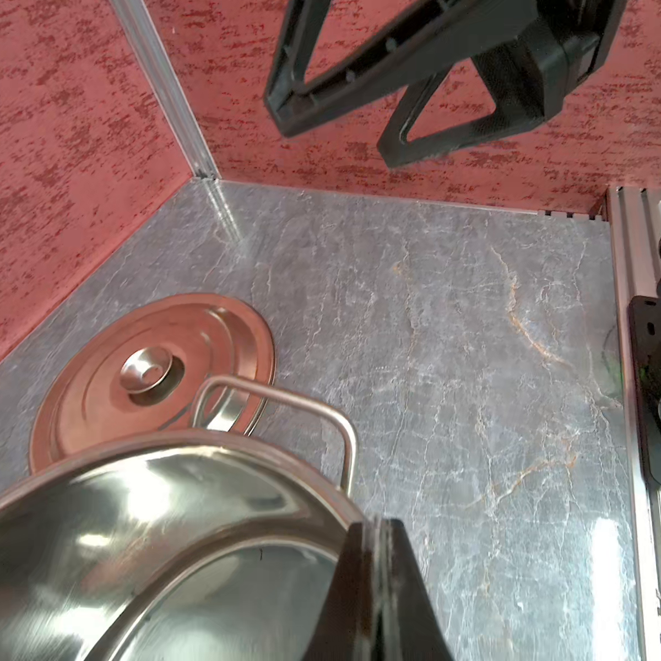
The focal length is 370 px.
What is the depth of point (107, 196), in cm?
59.5
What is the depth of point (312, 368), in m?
0.41
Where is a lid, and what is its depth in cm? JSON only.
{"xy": [125, 389], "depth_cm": 39.0}
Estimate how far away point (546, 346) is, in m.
0.40
